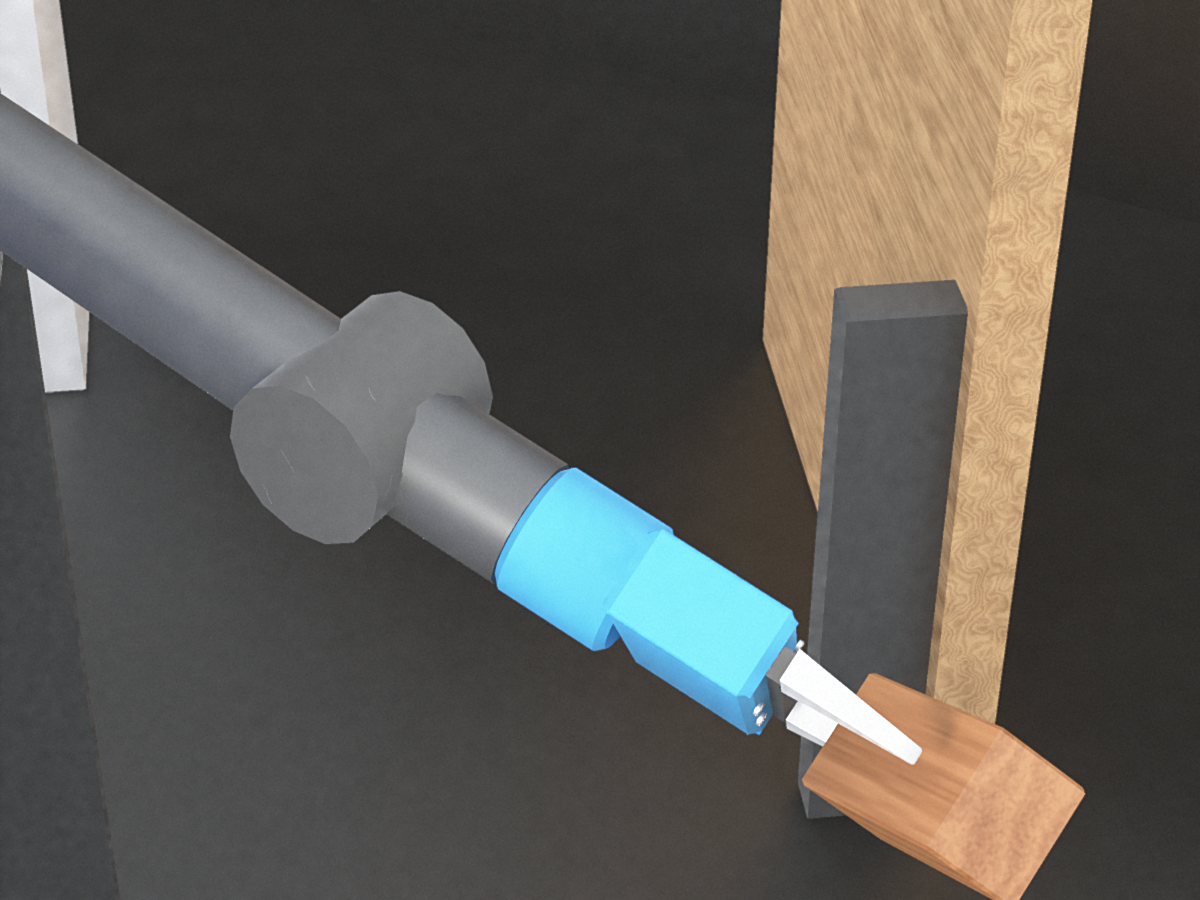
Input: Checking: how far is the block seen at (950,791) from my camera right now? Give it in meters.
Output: 0.81
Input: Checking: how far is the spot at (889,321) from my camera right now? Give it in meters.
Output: 2.03
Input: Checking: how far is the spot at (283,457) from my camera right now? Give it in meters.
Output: 0.88
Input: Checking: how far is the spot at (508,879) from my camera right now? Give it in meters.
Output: 2.29
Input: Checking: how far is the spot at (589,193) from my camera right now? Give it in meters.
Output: 3.22
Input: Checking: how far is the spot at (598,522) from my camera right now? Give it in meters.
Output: 0.86
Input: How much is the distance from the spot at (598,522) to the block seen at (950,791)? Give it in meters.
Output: 0.15
